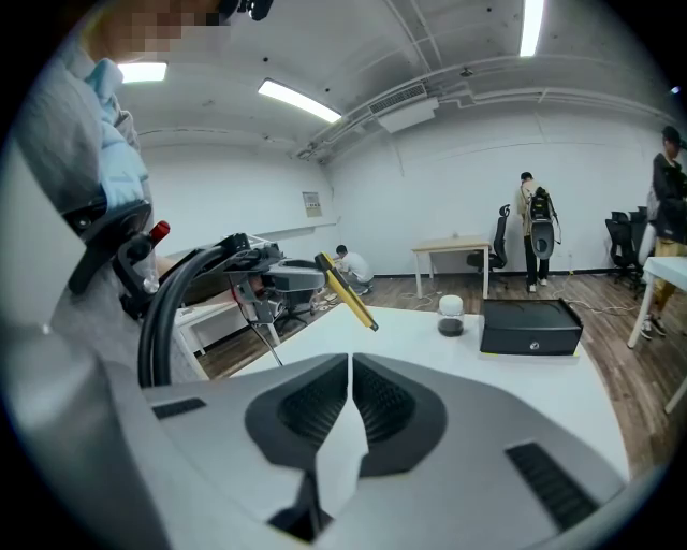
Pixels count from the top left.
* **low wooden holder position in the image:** No low wooden holder in view.
* **the small jar at (452,315) → the surface at (485,298) length:** 1.9 m.
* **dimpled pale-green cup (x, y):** Not in frame.
* **the surface at (319,276) z-depth:** 0.2 m.
